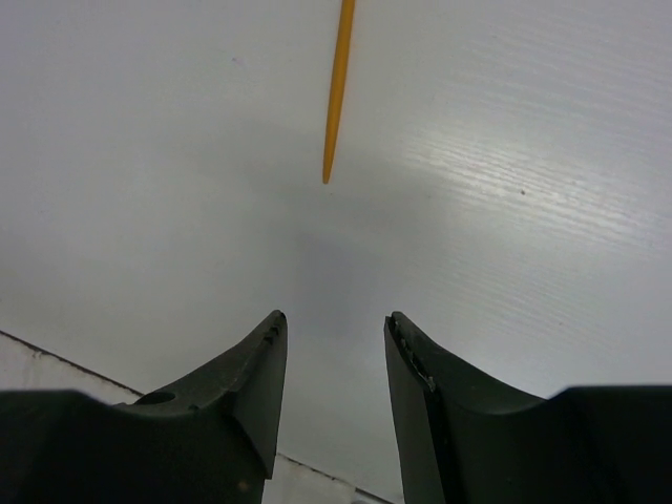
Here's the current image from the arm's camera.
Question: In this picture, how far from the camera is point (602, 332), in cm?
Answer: 24.9 cm

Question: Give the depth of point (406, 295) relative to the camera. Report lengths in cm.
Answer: 27.0 cm

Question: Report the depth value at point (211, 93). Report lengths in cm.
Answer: 27.4 cm

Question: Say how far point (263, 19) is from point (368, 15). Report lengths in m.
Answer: 0.067 m

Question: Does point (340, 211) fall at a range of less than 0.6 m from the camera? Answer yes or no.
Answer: Yes

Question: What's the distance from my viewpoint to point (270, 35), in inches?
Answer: 10.2 in

